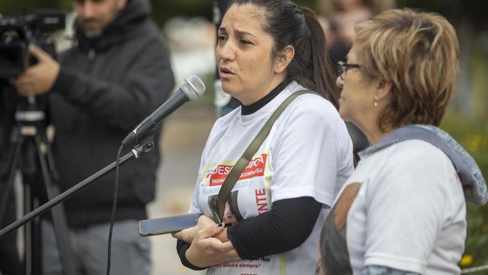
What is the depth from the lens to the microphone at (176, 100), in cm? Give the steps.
Edge pixels: (127, 145), (198, 76)
Physical size across the view: about 31.5 cm
Size in the image = sqrt((198 - 127)^2 + (145 - 76)^2) = 99 px
Focal length: about 1450 px
Distance = focal length * physical size / size in the image = 1450 * 31.5 / 99 = 461.4 cm
